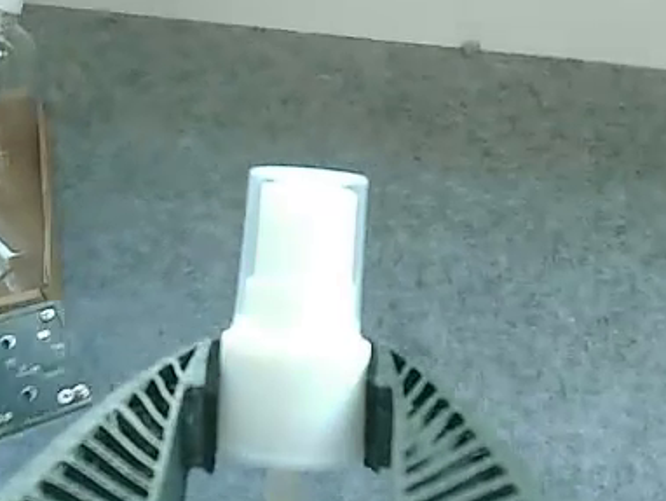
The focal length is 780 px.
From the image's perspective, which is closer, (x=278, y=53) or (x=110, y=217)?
(x=110, y=217)

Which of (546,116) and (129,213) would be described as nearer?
(129,213)

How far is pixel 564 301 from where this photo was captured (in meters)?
0.437

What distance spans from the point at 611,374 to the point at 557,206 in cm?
10.7

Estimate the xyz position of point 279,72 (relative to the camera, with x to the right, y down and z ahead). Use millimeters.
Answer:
(-37, -122, 535)

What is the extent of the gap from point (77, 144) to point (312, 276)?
42.4 centimetres

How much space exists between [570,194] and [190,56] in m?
0.272

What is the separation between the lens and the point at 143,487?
96 millimetres

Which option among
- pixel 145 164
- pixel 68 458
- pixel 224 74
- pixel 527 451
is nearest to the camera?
pixel 68 458

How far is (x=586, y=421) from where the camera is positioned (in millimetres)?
401

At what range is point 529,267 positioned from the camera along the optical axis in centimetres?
44.9

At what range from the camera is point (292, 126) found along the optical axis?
0.508 m

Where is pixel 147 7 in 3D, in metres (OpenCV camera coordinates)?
(-0.132, -0.172, 0.547)

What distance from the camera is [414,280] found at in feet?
1.460

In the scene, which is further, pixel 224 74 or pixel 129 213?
pixel 224 74

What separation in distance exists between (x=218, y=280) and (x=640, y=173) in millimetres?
263

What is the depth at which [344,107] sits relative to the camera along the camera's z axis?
51.7cm

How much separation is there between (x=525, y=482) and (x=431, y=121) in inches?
16.95

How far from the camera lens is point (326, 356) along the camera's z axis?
0.117 meters

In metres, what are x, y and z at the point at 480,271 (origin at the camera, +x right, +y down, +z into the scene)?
(0.083, 0.012, 0.448)

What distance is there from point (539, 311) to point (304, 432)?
337 millimetres

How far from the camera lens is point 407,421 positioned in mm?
108

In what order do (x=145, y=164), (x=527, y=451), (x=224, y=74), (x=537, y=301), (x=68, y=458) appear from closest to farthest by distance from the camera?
(x=68, y=458) → (x=527, y=451) → (x=537, y=301) → (x=145, y=164) → (x=224, y=74)
